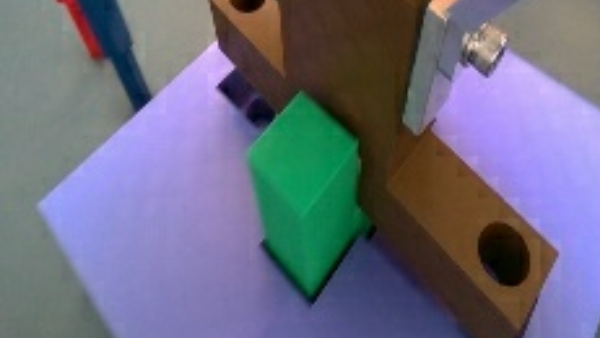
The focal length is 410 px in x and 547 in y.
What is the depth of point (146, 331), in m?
0.175
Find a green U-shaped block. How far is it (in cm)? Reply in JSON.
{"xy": [305, 167], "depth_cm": 14.9}
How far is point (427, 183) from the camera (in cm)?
17.0
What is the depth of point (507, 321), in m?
0.146
